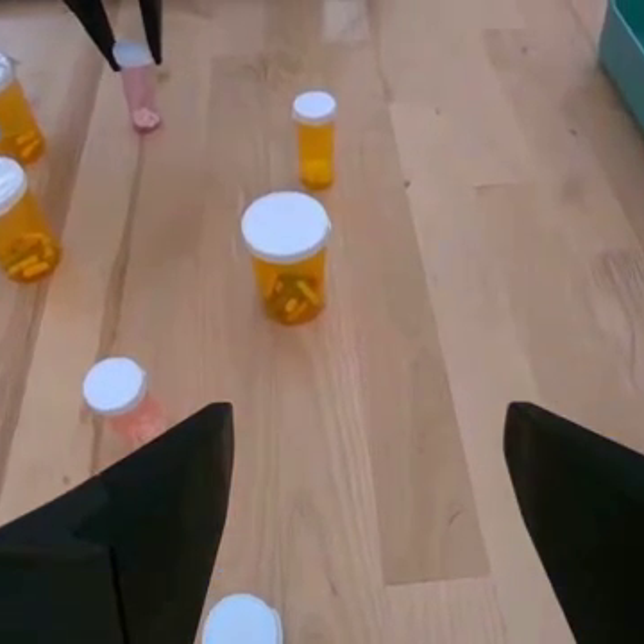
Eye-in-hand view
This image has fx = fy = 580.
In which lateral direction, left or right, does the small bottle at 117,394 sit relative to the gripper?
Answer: Left.
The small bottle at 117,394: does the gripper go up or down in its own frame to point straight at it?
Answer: It's down.
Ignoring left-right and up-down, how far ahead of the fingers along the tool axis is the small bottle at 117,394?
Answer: Looks like 5.0 in.
